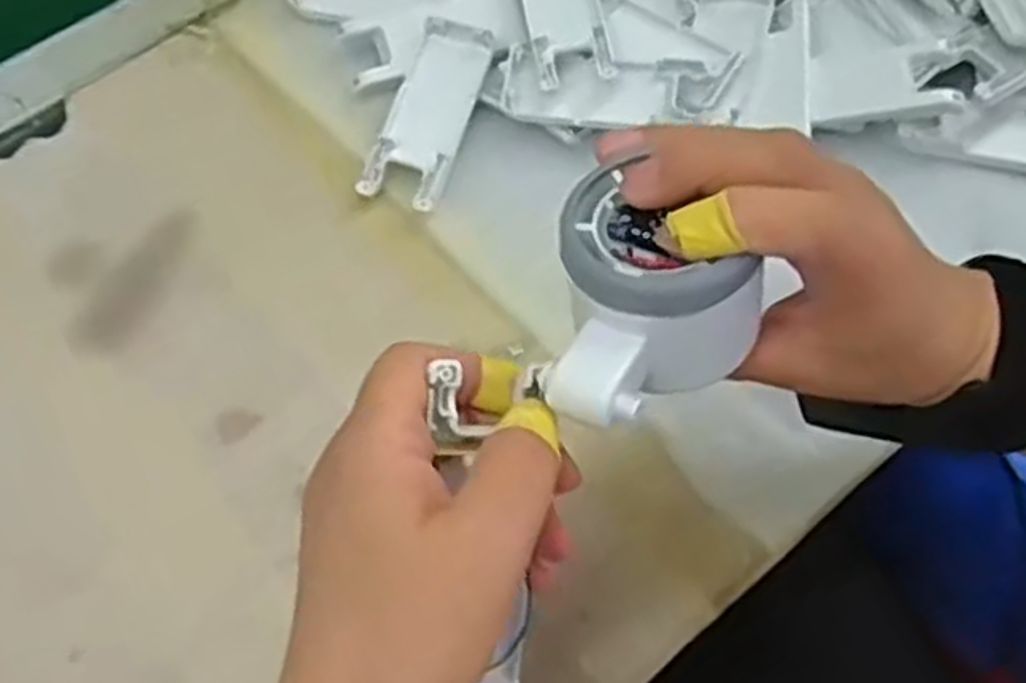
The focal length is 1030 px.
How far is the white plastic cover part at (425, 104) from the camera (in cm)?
52.3
